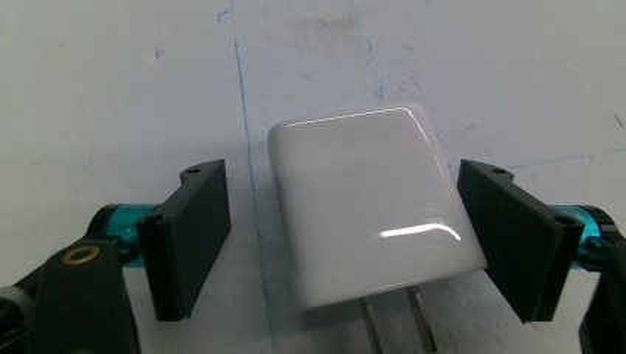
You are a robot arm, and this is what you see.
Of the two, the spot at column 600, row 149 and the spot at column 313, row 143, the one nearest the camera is the spot at column 313, row 143.
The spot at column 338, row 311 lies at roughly 9.5 centimetres from the camera.
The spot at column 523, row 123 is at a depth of 12.4 centimetres.
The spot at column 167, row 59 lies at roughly 13.3 centimetres from the camera.
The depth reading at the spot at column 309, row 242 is 7.5 centimetres.
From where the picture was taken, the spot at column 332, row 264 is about 7.3 centimetres away.
